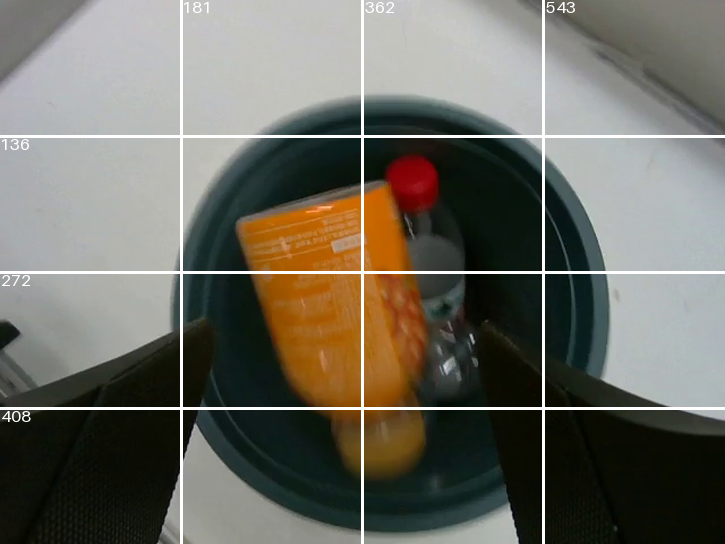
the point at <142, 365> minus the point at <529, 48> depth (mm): -405
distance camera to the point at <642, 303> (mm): 459
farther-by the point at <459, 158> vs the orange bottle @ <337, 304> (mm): 51
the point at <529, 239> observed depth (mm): 253
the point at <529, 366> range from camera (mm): 101
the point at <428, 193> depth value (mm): 262
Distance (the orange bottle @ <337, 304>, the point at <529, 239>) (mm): 124
